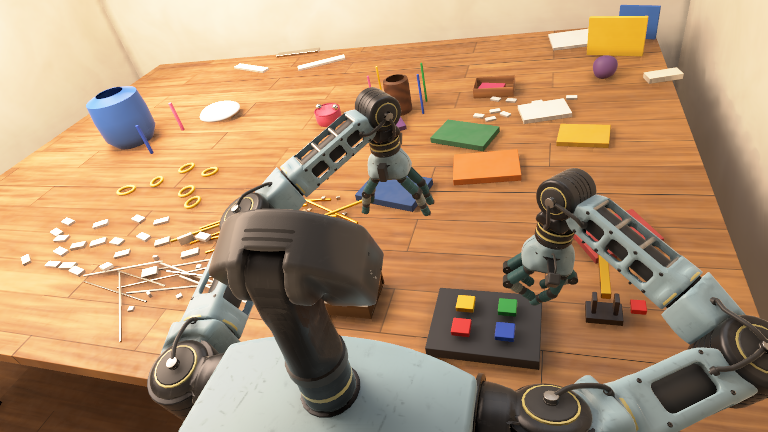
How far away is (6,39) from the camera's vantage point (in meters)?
2.647

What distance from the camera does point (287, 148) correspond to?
1.974 meters

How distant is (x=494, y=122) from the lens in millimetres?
1834

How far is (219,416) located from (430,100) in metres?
1.722

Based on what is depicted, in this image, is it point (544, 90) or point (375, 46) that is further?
point (375, 46)

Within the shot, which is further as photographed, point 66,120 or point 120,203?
point 66,120

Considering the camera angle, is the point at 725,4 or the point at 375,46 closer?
the point at 725,4

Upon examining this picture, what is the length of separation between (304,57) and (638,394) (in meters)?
2.604

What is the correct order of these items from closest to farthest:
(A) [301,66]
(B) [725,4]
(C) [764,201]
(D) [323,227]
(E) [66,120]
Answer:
1. (D) [323,227]
2. (C) [764,201]
3. (B) [725,4]
4. (A) [301,66]
5. (E) [66,120]

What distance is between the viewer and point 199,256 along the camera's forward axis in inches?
60.14

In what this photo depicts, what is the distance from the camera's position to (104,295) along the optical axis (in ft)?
4.805

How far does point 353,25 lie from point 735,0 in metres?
1.826

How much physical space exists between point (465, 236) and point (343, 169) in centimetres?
58.9

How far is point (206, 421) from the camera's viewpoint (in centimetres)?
55.2

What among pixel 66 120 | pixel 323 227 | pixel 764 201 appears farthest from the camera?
pixel 66 120

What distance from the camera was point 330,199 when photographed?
5.334ft

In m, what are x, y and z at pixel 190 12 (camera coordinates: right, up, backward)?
(-1.206, 1.269, -3.062)

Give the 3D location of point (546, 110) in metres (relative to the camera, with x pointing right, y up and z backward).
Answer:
(0.594, 0.386, -1.797)

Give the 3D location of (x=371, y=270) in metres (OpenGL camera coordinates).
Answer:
(-0.012, -0.050, -0.454)

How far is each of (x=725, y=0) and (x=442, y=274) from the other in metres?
1.581

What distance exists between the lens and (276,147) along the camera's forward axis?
199.8 centimetres

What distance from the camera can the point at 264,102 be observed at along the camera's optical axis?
238.5 centimetres

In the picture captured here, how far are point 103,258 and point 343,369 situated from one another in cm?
141.4
